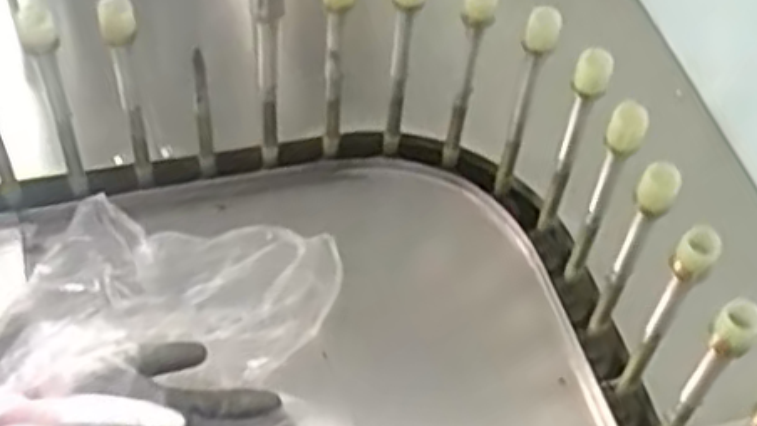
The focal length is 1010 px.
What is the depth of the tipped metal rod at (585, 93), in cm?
75.3
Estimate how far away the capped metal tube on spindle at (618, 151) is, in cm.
72.2
